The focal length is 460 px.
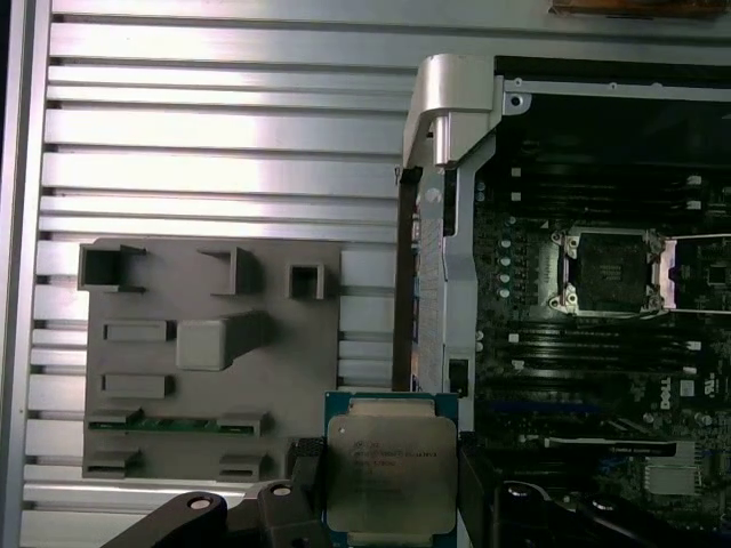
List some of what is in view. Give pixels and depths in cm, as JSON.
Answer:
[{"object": "grey fixture plate", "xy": [211, 354], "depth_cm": 25.4}, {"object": "cpu", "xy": [393, 469], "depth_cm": 14.7}]

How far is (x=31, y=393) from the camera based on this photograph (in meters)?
0.399

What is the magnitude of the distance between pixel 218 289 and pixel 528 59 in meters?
0.264

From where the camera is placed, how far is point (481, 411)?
378mm

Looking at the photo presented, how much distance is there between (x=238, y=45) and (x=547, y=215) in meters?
0.315

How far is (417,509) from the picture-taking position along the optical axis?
0.482 ft

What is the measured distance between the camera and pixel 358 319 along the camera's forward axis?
15.80 inches

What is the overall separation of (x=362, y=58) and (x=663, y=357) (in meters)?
0.368

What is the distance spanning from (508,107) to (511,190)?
152 millimetres

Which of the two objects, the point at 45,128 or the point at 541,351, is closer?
the point at 541,351

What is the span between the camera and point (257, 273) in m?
0.397

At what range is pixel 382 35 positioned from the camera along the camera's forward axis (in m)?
0.410

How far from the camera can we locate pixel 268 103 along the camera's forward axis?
16.09 inches

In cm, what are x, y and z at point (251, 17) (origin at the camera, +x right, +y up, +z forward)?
(-10.2, 23.9, 41.1)

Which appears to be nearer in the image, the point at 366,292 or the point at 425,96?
the point at 425,96

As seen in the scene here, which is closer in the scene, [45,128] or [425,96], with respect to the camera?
[425,96]

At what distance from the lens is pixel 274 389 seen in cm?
39.3

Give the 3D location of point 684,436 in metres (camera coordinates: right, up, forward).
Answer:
(0.270, -0.133, 0.376)
